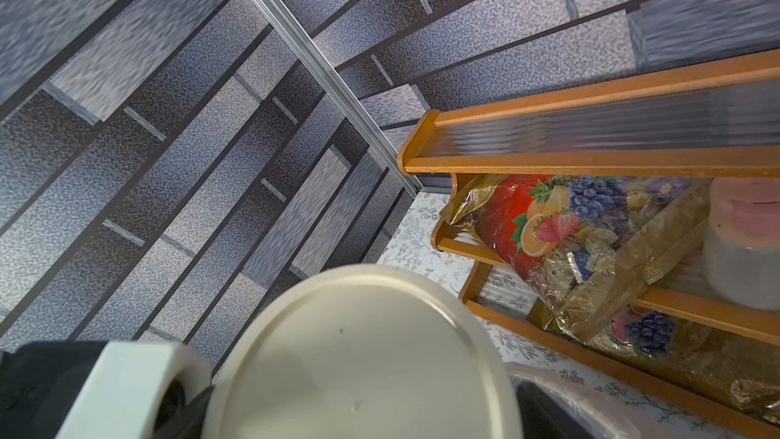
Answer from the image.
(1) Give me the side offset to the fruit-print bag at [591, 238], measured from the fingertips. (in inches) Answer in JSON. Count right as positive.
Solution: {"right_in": 9.0}
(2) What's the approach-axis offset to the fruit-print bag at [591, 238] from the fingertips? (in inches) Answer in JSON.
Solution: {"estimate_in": 8.7}
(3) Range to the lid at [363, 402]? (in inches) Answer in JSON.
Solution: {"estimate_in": 3.3}
